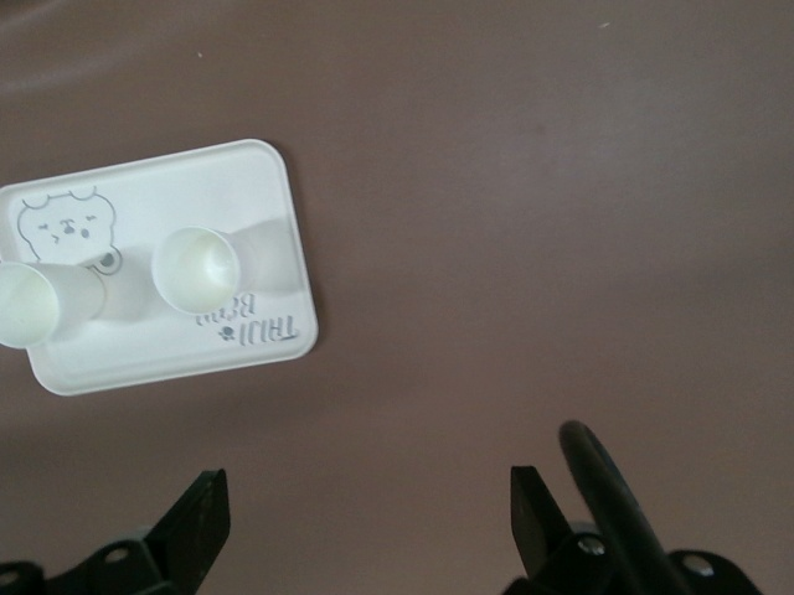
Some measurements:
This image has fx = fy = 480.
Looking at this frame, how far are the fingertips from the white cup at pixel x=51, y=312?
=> roughly 399 mm
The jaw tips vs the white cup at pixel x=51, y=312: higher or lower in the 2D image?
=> lower
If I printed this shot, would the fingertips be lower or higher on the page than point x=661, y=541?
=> higher
